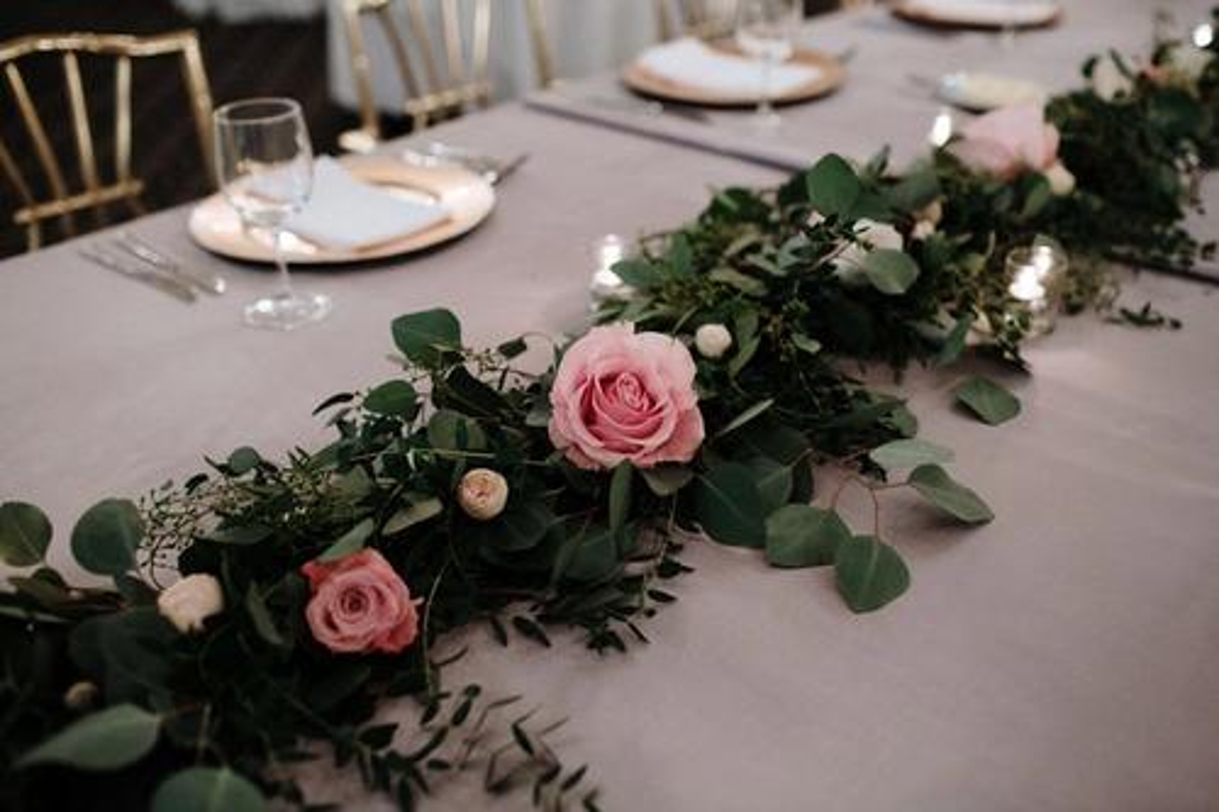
To fit around the wine glass near [269, 193], the fingers should spread 0.08 m.
The real width of the glass votive holder near [1037, 284] is roughly 0.05 m.
The actual length of the wine glass near [269, 193] is close to 0.21 m.
The straight-line distance between the glass votive holder near [1037, 284] and the wine glass near [269, 193] is 0.69 m.
